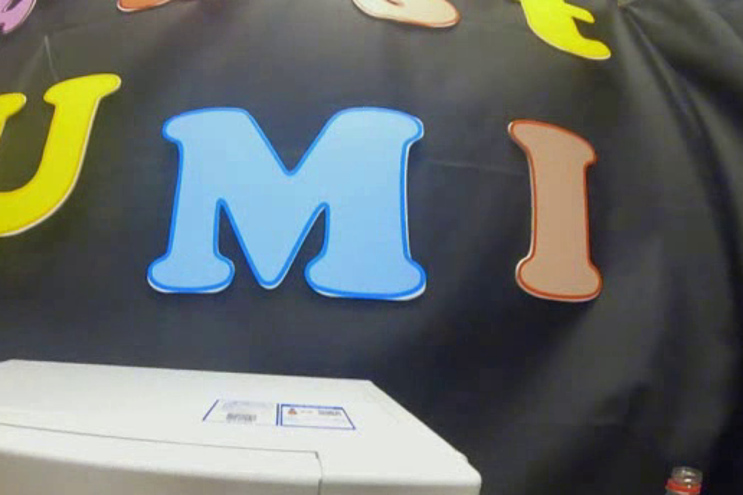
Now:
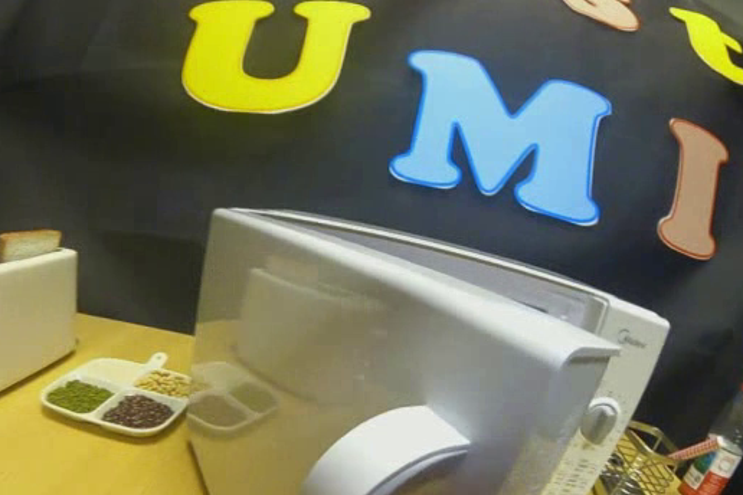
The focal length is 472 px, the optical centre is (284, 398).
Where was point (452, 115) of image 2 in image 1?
[216, 191]
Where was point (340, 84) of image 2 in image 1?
[83, 181]
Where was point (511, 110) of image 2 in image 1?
[289, 164]
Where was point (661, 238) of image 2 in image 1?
[524, 286]
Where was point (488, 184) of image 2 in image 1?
[270, 274]
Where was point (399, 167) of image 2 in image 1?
[158, 275]
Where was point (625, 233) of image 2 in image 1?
[473, 294]
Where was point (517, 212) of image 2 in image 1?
[315, 301]
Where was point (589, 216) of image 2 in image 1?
[413, 284]
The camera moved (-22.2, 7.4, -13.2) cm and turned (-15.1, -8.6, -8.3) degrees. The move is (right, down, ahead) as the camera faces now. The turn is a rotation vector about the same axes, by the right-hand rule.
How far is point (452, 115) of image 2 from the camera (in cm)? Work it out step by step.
Match in image 1: (216, 191)
Lens distortion: too large to triangulate
Depth ≈ 56.8 cm
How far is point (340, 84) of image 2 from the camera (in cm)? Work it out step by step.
Match in image 1: (83, 181)
Lens distortion: too large to triangulate
Depth ≈ 58.2 cm
